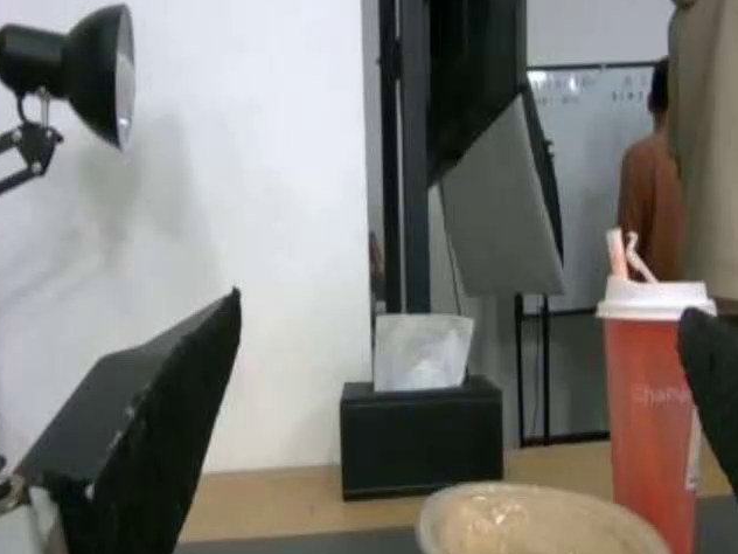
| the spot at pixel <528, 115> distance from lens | 1.708 metres |
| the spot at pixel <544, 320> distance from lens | 2.186 metres |
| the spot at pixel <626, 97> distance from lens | 2.632 metres |
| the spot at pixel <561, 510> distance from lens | 0.433 metres |
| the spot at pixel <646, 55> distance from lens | 2.762 metres |
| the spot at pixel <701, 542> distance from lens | 0.507 metres |
